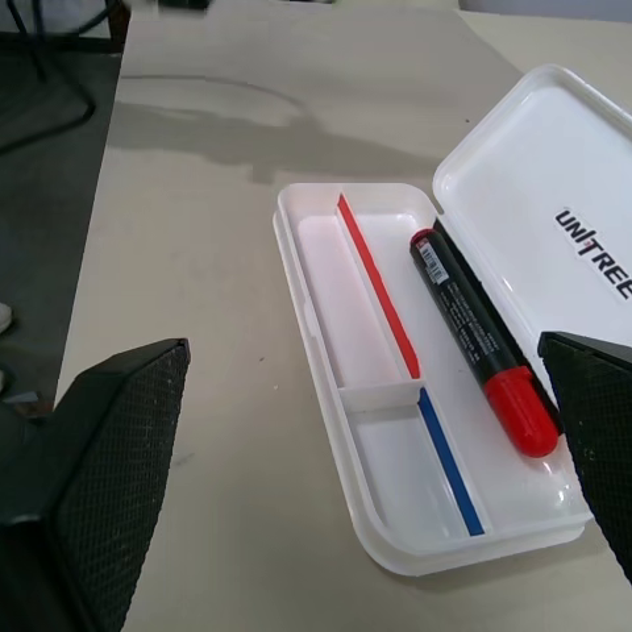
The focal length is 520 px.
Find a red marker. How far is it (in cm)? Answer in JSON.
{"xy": [477, 324], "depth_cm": 22.6}
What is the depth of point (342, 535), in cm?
17.8
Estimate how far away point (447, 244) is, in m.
0.26
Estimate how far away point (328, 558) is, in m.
0.17
